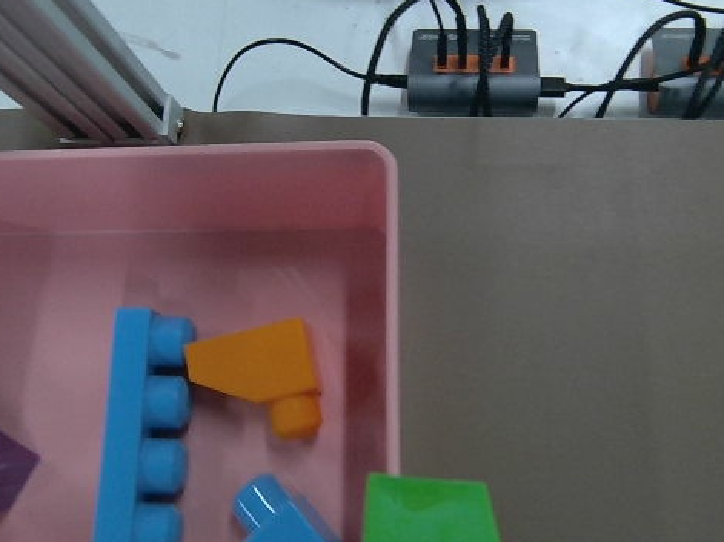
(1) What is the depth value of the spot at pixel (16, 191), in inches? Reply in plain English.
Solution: From the viewpoint of this photo, the spot at pixel (16, 191) is 14.5 in away.
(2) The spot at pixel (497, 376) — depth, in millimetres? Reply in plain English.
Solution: The camera is separated from the spot at pixel (497, 376) by 383 mm.
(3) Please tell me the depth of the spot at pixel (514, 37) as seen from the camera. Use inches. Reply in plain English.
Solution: Along the camera's viewing axis, the spot at pixel (514, 37) is 20.5 in out.
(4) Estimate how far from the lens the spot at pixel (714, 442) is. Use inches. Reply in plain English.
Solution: The spot at pixel (714, 442) is at a depth of 14.4 in.
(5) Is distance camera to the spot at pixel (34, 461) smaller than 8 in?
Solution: no
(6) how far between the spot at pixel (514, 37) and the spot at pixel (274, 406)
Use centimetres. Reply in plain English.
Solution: The 3D distance between the spot at pixel (514, 37) and the spot at pixel (274, 406) comes to 32.8 cm.
